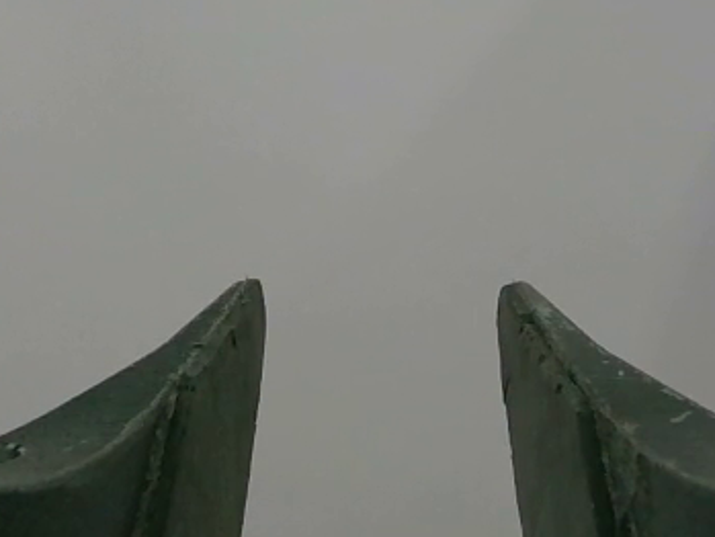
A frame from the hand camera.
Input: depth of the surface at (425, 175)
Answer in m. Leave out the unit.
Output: 0.435
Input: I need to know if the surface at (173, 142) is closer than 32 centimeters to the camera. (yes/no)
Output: No.
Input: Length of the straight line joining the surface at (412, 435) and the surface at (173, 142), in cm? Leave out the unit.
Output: 19.3
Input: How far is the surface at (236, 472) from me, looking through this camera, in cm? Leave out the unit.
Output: 12.8
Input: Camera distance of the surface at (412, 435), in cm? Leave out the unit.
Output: 41.0
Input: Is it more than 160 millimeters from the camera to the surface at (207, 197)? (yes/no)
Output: Yes.
